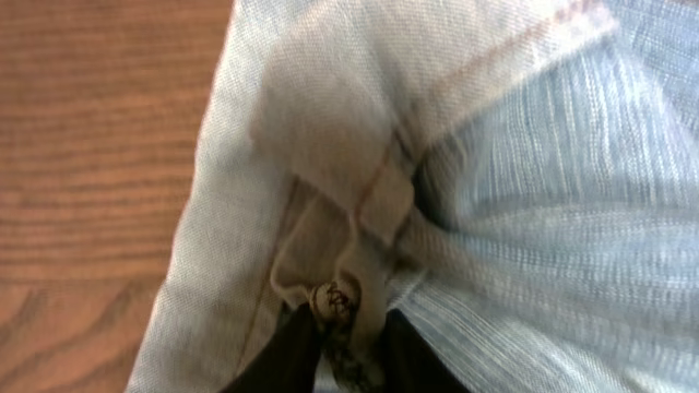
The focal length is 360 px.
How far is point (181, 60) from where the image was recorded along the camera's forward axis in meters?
0.105

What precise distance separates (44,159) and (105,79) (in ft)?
0.103

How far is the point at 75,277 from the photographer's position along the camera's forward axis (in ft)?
0.354

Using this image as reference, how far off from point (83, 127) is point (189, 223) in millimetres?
45

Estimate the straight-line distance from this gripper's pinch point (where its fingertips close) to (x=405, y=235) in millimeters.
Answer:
29

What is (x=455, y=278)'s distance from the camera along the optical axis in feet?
0.335

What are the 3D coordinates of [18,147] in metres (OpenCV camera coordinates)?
(-0.103, -0.015, 0.109)

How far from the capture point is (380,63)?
92mm

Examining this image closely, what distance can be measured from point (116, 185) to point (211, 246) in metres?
0.035

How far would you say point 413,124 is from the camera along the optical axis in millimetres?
95

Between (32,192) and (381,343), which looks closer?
(381,343)

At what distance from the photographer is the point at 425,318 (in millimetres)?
104

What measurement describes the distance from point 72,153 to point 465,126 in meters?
0.117

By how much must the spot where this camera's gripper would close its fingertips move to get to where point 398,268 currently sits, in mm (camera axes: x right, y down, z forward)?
(15, -13, 9)

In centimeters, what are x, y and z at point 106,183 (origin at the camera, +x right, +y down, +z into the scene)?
(-7.4, -0.4, 10.7)

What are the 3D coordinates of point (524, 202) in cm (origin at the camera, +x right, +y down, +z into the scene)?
(4.7, 0.1, 9.6)

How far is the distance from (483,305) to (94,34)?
14.2 cm

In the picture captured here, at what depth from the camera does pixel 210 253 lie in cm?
10.4

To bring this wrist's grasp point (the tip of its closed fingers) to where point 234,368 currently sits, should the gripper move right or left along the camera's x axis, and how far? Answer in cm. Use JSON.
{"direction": "left", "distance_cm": 3.3}

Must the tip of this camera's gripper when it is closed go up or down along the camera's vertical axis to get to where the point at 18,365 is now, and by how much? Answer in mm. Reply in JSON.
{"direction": "down", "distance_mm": 18}

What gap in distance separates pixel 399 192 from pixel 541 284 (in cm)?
4.9

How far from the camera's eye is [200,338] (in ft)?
0.341

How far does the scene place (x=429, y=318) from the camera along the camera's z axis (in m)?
0.104
